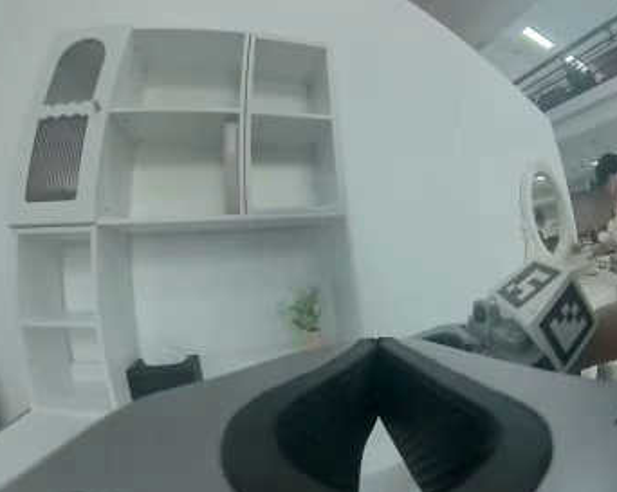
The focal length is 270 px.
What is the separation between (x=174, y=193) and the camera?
3.039ft

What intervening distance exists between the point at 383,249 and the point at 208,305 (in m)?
0.690

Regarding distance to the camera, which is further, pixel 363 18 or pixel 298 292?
pixel 363 18

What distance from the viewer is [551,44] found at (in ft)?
10.668

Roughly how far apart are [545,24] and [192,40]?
6.649 meters

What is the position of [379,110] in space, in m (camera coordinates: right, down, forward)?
(0.324, -0.645, 1.158)

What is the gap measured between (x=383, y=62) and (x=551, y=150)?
1697mm

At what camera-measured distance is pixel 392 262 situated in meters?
1.098

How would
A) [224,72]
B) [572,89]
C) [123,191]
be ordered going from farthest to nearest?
1. [572,89]
2. [224,72]
3. [123,191]

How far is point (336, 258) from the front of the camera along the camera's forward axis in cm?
91.3

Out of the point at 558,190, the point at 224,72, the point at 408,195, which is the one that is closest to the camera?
the point at 224,72

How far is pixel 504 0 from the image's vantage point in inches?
122.06

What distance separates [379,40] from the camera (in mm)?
1211

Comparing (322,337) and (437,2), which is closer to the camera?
(322,337)

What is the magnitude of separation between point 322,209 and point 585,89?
6004 mm

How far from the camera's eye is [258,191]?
3.261 ft

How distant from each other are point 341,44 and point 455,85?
2.553ft

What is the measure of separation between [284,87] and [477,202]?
1.147m

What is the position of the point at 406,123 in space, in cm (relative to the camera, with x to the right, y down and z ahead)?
(47.4, -60.8, 119.3)

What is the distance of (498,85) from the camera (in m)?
1.483

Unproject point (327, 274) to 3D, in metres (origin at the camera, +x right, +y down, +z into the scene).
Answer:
(0.069, 0.109, 1.025)

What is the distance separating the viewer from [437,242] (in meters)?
1.172

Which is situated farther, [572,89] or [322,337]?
[572,89]
